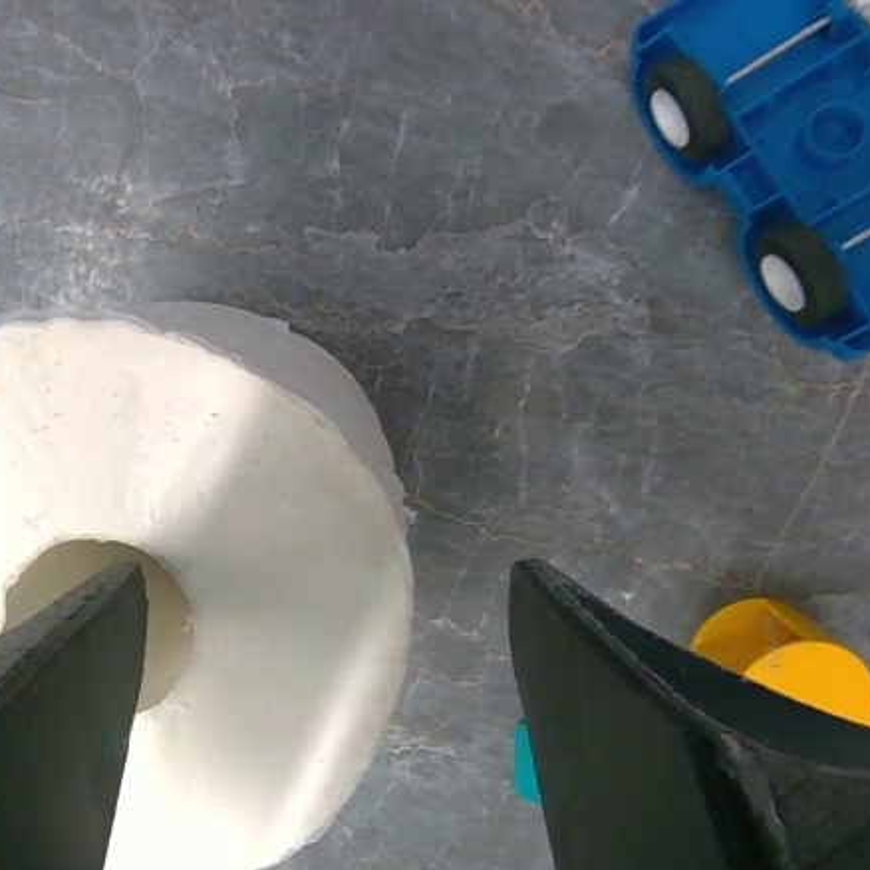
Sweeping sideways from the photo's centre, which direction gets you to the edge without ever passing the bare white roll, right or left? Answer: right
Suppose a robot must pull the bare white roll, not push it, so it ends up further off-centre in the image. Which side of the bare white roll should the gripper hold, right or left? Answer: left
